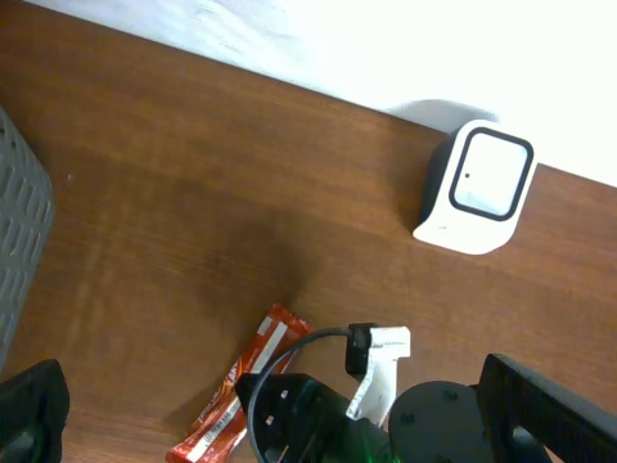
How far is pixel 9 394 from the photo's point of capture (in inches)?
2.82

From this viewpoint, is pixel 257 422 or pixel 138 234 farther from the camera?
pixel 138 234

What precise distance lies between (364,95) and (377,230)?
0.161m

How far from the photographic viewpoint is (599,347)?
0.520 metres

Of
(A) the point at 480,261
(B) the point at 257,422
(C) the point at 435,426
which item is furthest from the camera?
(A) the point at 480,261

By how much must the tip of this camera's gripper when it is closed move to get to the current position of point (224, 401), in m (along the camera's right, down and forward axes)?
(-0.076, 0.137, 0.317)

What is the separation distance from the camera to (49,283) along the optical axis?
0.400 m

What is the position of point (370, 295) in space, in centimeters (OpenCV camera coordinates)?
(6.8, 7.1, 47.1)

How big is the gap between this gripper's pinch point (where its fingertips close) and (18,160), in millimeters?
314

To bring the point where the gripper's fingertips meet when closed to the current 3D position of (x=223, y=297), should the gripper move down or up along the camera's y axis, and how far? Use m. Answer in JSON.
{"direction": "down", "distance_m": 0.036}

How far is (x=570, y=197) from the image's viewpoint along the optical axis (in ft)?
1.827

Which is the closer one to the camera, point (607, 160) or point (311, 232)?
point (311, 232)

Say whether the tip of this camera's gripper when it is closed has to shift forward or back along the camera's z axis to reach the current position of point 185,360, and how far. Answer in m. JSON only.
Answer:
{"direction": "forward", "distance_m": 0.319}

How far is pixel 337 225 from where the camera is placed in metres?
0.479

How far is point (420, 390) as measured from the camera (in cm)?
24.0

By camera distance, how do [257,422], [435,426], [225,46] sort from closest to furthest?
[435,426] → [257,422] → [225,46]

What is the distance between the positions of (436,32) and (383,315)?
0.942 ft

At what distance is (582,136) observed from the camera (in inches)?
18.98

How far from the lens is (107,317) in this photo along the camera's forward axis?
406 mm

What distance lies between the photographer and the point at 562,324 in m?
0.515

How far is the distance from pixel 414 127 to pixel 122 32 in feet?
1.208

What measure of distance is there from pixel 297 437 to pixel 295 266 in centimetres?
19.9

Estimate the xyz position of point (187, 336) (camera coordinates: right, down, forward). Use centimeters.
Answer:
(-12.5, 10.8, 41.9)

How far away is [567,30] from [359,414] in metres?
0.346

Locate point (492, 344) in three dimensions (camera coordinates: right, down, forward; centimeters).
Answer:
(20.9, 12.9, 49.0)
